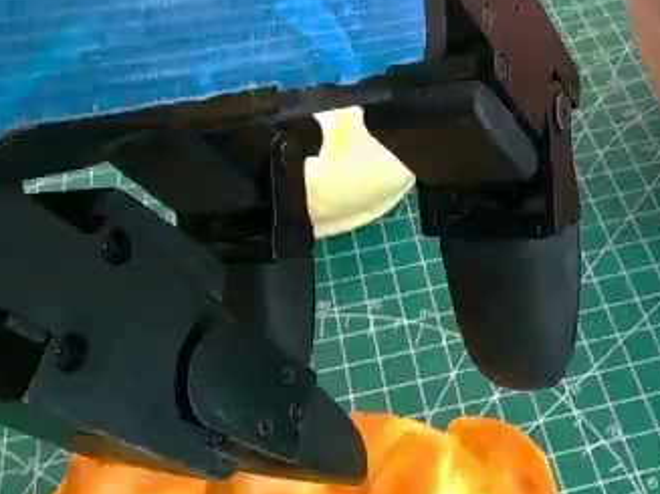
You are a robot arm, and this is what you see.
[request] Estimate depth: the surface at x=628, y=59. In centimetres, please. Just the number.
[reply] 28.4
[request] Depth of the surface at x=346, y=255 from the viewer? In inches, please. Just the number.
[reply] 9.9
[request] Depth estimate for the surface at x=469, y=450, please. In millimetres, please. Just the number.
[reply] 171
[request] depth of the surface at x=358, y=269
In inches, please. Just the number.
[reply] 9.8
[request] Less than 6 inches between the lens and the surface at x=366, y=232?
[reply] no
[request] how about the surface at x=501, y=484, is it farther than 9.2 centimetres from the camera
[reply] yes
